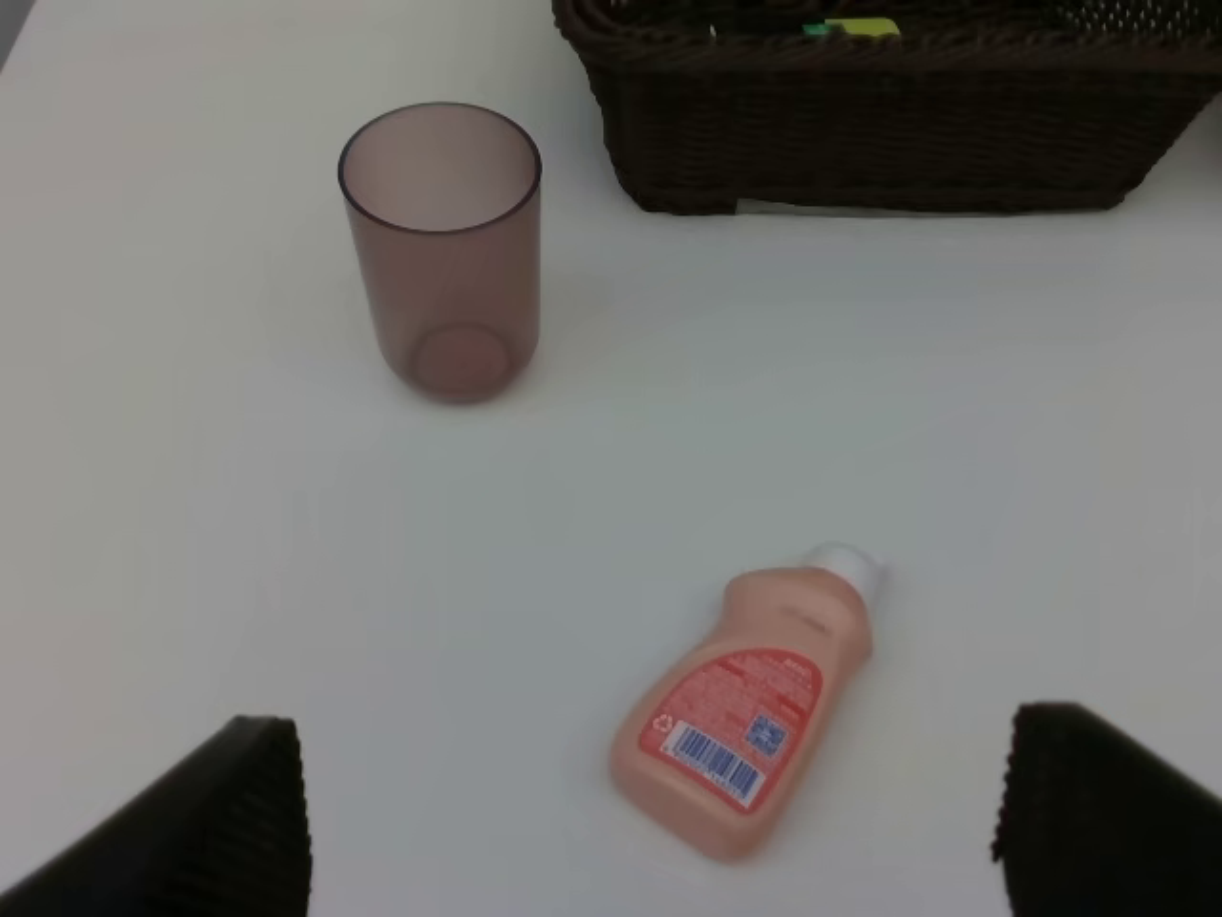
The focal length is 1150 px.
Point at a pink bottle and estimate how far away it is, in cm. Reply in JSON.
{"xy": [715, 749], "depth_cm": 35.5}
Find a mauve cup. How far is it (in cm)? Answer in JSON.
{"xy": [440, 180], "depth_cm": 43.9}
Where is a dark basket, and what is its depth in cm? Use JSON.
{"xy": [1007, 106], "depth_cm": 47.4}
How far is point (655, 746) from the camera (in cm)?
35.7
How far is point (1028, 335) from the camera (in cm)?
50.2
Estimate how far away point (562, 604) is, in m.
0.416
